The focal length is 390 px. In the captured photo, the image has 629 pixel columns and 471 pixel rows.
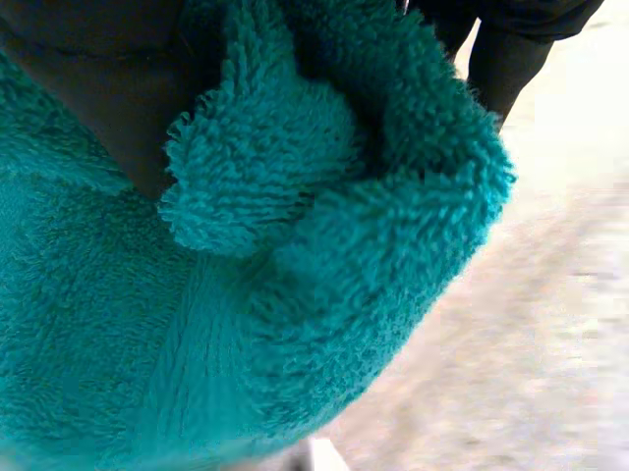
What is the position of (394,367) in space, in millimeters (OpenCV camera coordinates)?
(116, 188, 536)

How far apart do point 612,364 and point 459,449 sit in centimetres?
20.6

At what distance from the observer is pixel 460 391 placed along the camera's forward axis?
496 millimetres

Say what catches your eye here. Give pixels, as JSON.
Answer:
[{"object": "towel", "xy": [325, 256]}]

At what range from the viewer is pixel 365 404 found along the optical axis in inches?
20.95

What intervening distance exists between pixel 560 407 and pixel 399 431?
0.634 feet

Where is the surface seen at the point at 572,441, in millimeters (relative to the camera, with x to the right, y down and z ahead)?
(297, 238, 435)

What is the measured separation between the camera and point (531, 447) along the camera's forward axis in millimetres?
447

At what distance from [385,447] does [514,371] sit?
192 millimetres

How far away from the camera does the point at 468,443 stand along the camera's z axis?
0.471m

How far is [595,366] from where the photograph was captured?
0.455 metres

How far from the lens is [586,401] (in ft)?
1.457

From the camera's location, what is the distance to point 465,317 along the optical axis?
1.732 feet

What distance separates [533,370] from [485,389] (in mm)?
63

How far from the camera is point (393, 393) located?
1.715ft
